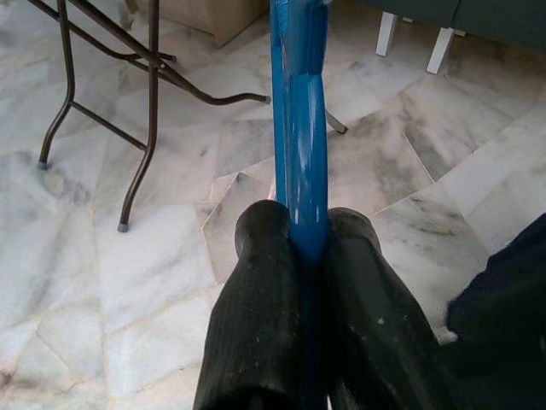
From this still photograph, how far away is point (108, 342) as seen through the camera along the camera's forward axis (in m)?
0.777

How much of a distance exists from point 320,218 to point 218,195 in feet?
2.935

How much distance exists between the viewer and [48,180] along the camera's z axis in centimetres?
104.3

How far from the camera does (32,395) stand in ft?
2.420

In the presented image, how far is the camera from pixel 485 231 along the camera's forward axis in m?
0.838

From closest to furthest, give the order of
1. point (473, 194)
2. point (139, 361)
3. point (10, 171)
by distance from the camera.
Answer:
point (139, 361), point (473, 194), point (10, 171)

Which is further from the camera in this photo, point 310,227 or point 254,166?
point 254,166

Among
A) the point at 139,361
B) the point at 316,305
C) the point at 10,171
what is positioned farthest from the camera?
the point at 10,171

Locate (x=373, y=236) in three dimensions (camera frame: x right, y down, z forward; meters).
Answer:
(0.023, 0.007, 0.081)

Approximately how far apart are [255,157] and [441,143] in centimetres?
53.6

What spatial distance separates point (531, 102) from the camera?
103.8 cm

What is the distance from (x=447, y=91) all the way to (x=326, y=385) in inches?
47.96

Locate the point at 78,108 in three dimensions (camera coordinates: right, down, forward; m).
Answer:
(-0.567, -0.276, 0.991)

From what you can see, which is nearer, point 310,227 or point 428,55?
point 310,227

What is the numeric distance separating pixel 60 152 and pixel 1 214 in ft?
0.809

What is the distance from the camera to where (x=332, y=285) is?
6.7cm

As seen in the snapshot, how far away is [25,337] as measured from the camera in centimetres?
80.3

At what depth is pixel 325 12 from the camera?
0.070 metres

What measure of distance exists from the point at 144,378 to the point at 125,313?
155 millimetres

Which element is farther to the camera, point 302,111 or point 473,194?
point 473,194

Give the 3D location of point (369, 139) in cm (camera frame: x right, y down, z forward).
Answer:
(27.6, -19.1, 101.5)

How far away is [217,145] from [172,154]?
0.449ft

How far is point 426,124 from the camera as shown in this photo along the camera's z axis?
1028 mm
